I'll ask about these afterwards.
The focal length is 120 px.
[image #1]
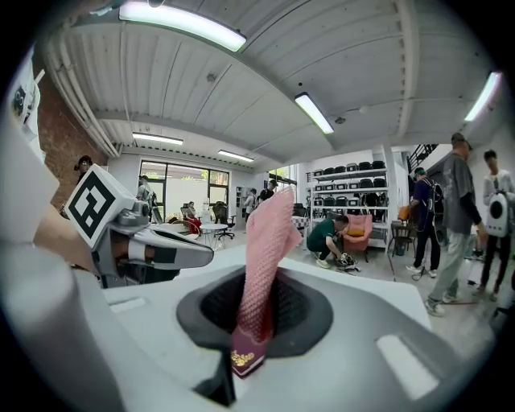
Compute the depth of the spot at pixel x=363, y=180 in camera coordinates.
approximately 2.46m

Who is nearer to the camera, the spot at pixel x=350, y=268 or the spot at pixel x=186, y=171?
the spot at pixel x=350, y=268

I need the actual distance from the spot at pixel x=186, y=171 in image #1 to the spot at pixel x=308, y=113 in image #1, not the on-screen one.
approximately 4.63m

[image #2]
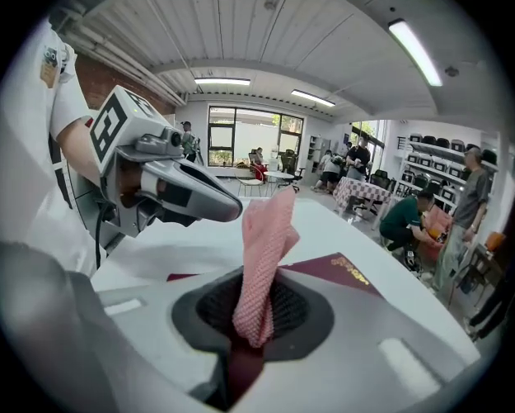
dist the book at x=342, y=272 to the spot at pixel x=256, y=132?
approximately 5.09m

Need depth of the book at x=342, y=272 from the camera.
approximately 0.14m

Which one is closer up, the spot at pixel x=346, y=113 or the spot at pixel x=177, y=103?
the spot at pixel x=177, y=103

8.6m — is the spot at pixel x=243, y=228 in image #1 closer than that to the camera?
yes

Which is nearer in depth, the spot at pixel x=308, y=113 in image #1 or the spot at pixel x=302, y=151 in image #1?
the spot at pixel x=308, y=113 in image #1

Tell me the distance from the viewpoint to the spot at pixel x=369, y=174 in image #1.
approximately 2.44m

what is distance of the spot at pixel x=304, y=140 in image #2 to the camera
approximately 4.26m

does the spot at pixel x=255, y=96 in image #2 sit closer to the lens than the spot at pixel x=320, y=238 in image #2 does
no

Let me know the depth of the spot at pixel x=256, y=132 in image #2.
approximately 4.30m

